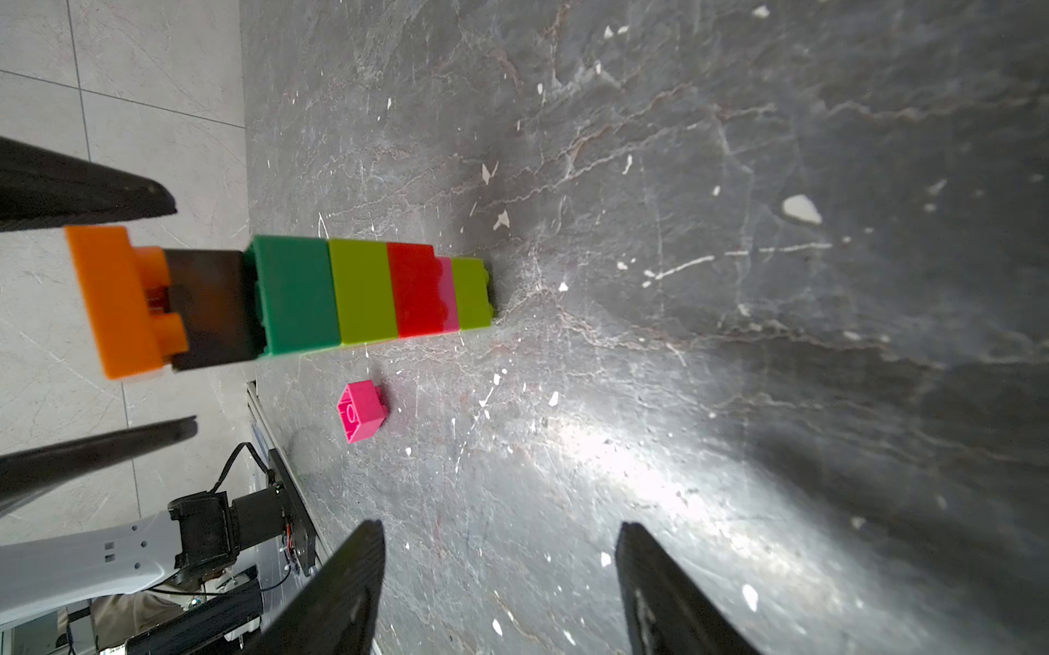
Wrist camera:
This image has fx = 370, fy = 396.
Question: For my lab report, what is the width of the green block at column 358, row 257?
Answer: 19mm

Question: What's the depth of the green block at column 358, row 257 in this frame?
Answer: 121mm

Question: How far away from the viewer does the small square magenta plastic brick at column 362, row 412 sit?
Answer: 264mm

